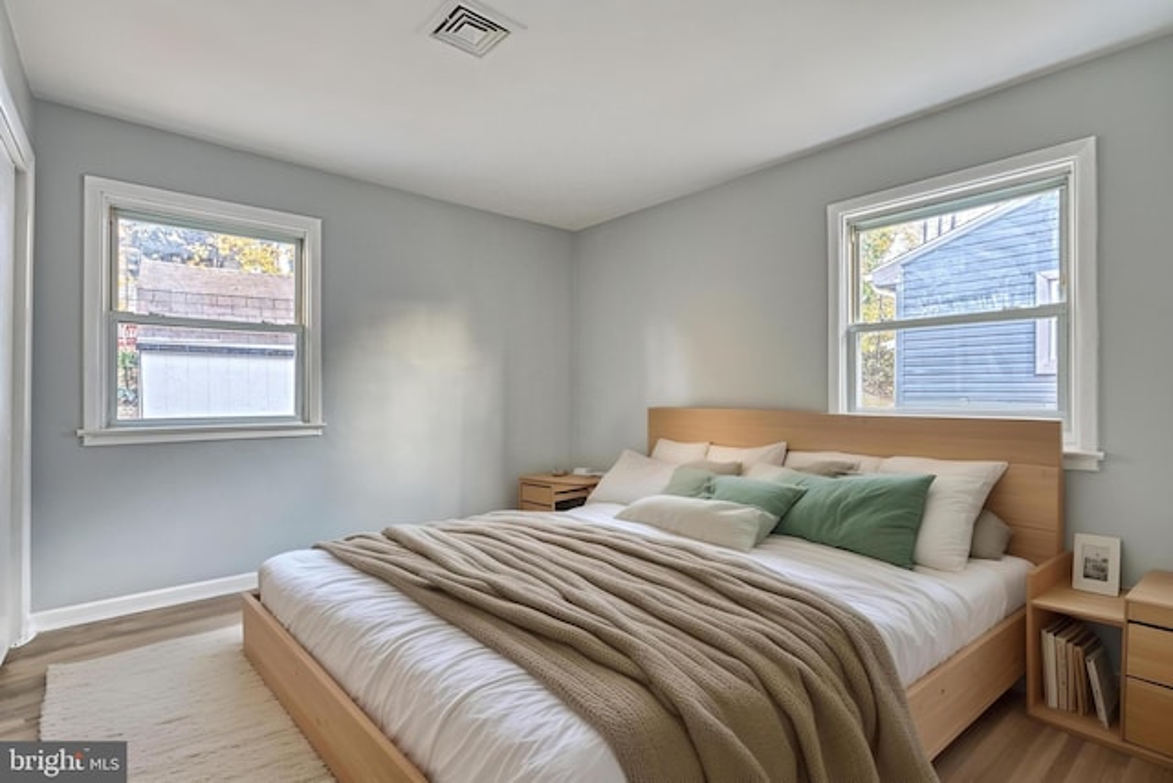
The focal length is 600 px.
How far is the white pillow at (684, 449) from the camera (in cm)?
376.0
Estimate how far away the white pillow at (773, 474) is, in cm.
303.5
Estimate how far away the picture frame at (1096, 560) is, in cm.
230.3
